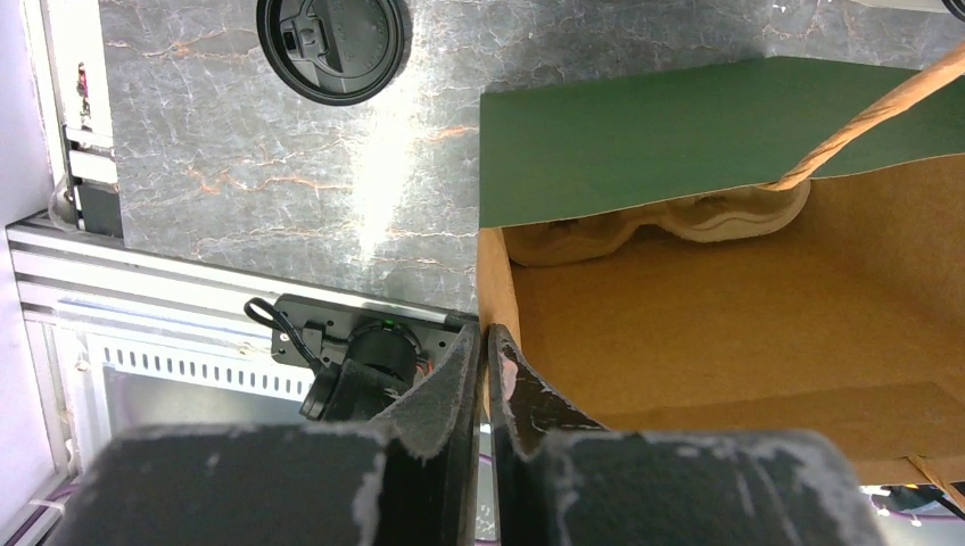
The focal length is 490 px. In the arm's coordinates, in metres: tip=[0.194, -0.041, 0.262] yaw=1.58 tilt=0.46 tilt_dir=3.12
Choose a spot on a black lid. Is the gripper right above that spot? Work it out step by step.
Black lid: at (332, 42)
Where the gripper would land: (480, 163)
Gap right in the picture: about -0.099 m
Gap up in the picture: about 0.086 m
Picture right, in the arm's axes = (cos(yaw), sin(yaw)) = (cos(1.58), sin(1.58)) = (-0.009, 1.000)
Picture up, in the arm's axes = (-sin(yaw), cos(yaw)) = (-1.000, -0.009)
Move = gap right * picture right + gap up * picture up = -0.099 * (-0.009, 1.000) + 0.086 * (-1.000, -0.009) = (-0.085, -0.100) m
Target = tip + move = (0.194, -0.041) + (-0.085, -0.100) = (0.109, -0.141) m
Distance to move = sqrt((-0.085)^2 + (-0.100)^2) = 0.131 m
Lined up (within 0.02 m)? 0.131 >= 0.02, so no
